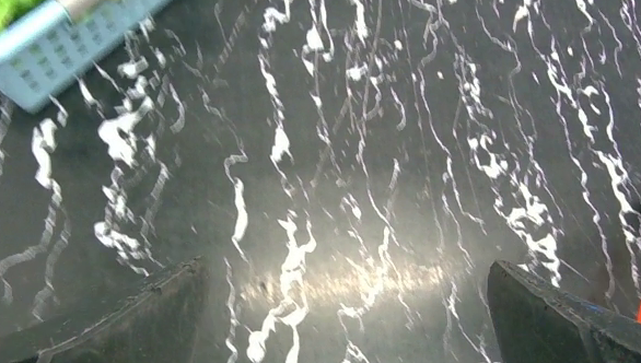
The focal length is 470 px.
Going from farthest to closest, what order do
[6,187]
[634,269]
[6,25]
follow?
[634,269], [6,187], [6,25]

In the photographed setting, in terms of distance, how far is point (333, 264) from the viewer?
37.0 centimetres

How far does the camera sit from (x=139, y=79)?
0.40 meters

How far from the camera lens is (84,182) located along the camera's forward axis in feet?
1.21

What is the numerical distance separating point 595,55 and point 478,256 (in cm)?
27.2

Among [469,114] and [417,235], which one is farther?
[469,114]

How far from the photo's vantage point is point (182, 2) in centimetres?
43.6

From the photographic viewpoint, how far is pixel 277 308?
35.3cm

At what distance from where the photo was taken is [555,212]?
16.32 inches

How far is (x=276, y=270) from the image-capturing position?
363mm

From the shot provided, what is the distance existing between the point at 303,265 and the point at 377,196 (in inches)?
3.39

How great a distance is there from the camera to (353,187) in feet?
1.30

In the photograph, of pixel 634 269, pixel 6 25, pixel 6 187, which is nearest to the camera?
pixel 6 25

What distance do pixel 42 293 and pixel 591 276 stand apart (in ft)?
1.44

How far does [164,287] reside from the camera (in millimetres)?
118

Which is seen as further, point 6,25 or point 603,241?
point 603,241

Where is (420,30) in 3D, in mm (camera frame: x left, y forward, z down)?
(-98, 464, -147)

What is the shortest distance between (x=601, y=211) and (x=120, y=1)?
0.45 m

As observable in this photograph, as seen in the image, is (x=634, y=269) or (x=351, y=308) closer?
(x=351, y=308)

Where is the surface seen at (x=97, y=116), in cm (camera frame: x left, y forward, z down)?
(17.4, 38.7, -5.0)

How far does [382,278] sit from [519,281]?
0.846ft

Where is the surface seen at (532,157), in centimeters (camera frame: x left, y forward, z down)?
(-19.9, 43.1, -2.2)

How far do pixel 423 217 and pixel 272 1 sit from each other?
24.1 centimetres
